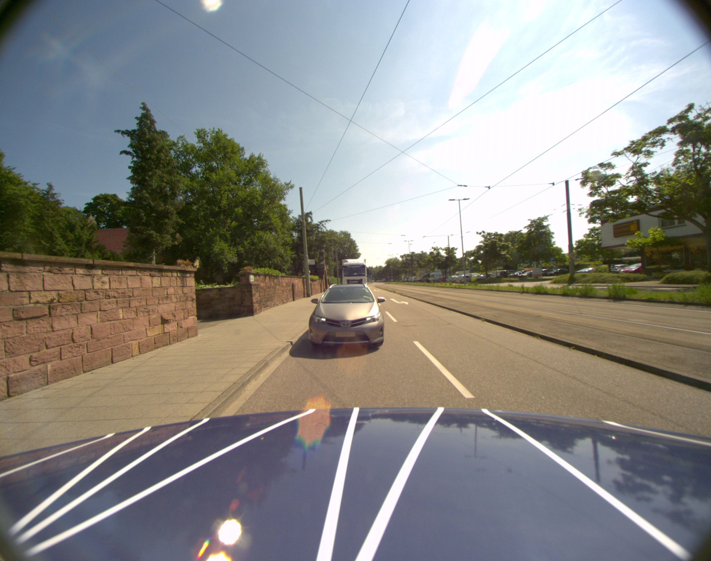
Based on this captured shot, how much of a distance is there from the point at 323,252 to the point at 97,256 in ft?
81.3

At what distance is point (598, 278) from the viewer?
72.2ft

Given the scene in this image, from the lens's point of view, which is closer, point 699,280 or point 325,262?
point 699,280

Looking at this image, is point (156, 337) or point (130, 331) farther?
point (156, 337)

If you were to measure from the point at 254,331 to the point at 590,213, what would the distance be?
86.9 feet

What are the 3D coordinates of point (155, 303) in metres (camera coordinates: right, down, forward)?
(-4.68, 0.46, 5.82)

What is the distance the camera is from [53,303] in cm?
386

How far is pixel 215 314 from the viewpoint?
11962mm

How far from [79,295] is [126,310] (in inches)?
35.5

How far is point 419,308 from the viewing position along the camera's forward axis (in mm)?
13907

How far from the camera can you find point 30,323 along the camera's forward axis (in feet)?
11.7

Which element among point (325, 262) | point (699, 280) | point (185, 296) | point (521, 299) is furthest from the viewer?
point (325, 262)

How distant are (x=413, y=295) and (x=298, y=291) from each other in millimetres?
10280

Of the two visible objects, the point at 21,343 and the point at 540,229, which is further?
the point at 540,229

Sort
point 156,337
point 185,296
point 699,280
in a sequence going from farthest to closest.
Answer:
point 699,280 > point 185,296 > point 156,337

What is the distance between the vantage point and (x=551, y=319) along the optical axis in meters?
8.33

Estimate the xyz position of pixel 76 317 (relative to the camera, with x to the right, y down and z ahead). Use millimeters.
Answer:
(-4696, 573, 4187)

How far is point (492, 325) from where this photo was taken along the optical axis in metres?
8.24

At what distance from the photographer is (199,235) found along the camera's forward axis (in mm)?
25214

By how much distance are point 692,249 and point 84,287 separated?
131 ft

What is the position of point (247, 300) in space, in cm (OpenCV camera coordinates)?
(-504, 81, 1150)

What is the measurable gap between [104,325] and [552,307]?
14578mm

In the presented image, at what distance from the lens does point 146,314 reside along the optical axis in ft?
18.2
